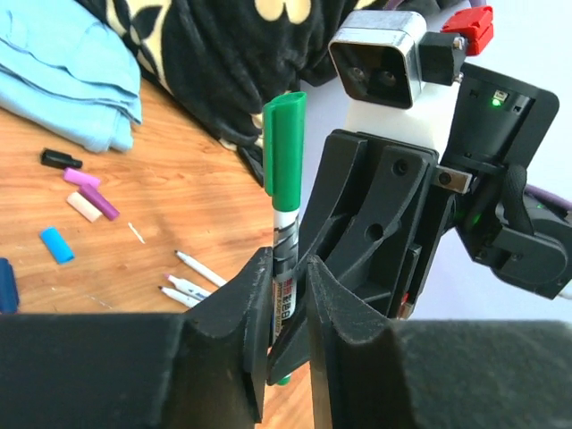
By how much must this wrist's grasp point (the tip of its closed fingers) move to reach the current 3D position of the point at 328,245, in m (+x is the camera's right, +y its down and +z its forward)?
(0.019, -0.004, 0.029)

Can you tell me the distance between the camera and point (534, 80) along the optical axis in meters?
0.557

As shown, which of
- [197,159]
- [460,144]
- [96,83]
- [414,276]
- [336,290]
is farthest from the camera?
[197,159]

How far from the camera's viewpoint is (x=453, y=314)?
25.66 inches

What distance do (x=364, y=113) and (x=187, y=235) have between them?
0.291m

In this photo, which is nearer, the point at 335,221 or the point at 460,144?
the point at 335,221

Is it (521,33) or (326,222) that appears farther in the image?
(521,33)

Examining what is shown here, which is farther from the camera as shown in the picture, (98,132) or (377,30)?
(98,132)

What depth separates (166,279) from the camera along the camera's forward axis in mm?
360

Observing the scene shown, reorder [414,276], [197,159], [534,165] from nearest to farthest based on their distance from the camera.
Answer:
[414,276]
[197,159]
[534,165]

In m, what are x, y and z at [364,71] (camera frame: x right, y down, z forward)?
(0.037, -0.074, 0.176)

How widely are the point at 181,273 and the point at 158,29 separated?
0.341 meters

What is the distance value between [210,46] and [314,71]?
19.5cm

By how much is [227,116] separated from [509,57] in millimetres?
476

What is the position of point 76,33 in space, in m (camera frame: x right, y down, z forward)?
(-0.256, -0.219, 0.410)

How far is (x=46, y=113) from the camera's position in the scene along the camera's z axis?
32.9 centimetres

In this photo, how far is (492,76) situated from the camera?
0.666 ft

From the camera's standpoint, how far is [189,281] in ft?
1.206

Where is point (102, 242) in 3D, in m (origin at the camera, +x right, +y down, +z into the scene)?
(-0.178, 0.023, 0.326)

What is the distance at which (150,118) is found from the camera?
49.6 centimetres

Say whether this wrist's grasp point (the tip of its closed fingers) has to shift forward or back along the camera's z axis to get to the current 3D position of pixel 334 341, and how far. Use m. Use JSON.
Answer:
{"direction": "back", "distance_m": 0.082}

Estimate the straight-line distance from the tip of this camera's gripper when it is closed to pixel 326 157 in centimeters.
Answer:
6.4

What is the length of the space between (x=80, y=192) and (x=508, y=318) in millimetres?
680

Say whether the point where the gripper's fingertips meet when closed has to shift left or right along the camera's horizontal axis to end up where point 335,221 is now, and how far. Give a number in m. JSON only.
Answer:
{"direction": "right", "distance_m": 0.023}

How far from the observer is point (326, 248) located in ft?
0.584

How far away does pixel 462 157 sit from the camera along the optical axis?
0.223 meters

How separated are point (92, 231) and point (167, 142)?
210 mm
